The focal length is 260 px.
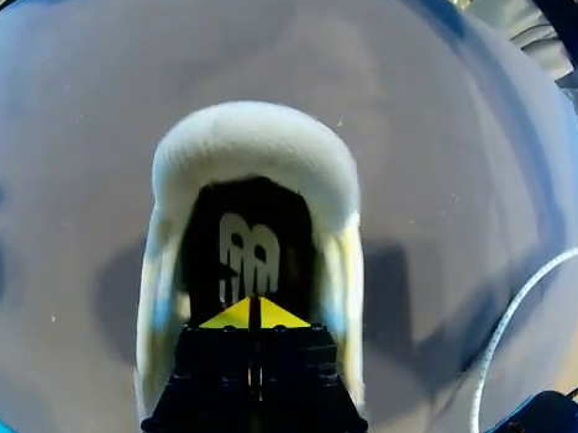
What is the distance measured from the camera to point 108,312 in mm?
141

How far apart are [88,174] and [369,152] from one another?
0.20 meters

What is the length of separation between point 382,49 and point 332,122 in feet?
0.31

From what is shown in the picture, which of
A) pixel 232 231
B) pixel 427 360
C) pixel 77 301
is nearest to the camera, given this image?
pixel 232 231

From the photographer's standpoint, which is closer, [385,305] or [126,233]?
[126,233]

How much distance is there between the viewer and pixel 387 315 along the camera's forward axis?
17.5 cm

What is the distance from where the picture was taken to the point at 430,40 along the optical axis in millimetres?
197

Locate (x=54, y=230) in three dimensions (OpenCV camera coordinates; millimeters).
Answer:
(-170, 14, 134)

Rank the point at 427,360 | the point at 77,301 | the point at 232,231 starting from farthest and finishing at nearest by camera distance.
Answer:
the point at 427,360, the point at 77,301, the point at 232,231

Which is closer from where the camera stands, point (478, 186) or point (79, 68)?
point (79, 68)

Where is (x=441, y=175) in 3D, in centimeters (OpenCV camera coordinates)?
(12.7, -3.1, 18.7)

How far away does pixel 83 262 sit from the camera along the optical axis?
139 mm

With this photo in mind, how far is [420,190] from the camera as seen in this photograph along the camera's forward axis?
0.599 ft

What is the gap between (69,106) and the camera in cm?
13.7

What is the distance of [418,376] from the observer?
18.1 cm

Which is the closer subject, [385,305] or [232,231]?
[232,231]

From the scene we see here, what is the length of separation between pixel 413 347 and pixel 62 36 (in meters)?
0.43

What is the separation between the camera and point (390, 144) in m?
0.18

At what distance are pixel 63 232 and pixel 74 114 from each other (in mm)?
92

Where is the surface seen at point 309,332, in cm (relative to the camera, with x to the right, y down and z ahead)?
(0.8, 4.1, 8.5)

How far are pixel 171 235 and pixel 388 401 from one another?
8.84 inches

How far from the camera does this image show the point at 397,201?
17.8 centimetres

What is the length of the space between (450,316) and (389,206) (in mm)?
120
